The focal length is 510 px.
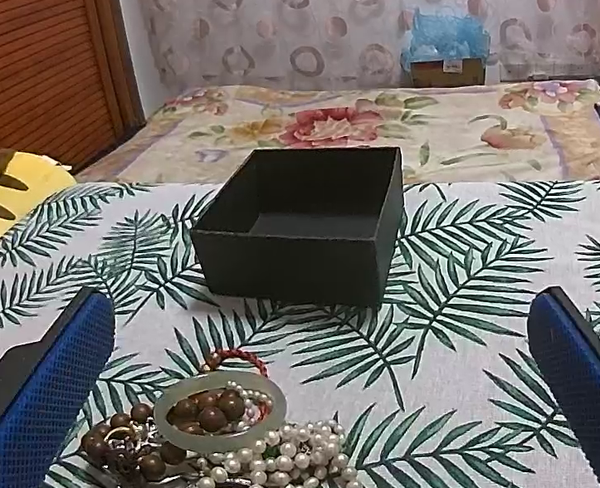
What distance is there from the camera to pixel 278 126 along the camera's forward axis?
138.2cm

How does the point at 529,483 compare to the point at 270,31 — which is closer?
the point at 529,483

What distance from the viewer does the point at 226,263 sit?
0.346 metres

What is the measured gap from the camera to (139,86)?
8.007ft

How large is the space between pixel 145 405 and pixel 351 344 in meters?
0.129

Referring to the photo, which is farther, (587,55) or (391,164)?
(587,55)

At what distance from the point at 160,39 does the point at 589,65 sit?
2014 millimetres

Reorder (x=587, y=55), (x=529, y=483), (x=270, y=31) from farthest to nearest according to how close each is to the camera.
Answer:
(x=270, y=31)
(x=587, y=55)
(x=529, y=483)

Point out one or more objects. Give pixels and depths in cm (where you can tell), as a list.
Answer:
- open black box [303, 240]: 31.5 cm
- pale jade bangle [220, 406]
- white pearl strand [283, 462]

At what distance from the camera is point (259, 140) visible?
132.8 centimetres

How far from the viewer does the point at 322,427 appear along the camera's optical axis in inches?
10.00

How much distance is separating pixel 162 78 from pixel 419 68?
1.288 m

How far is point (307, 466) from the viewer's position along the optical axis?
0.766ft

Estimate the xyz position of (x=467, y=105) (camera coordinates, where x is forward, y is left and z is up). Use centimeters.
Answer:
(130.7, -46.0, 36.8)

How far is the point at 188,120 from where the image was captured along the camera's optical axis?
141.8 cm

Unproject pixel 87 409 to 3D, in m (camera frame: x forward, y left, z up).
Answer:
(0.291, 0.132, -0.108)

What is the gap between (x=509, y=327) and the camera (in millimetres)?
296

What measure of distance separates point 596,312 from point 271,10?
2.134 meters
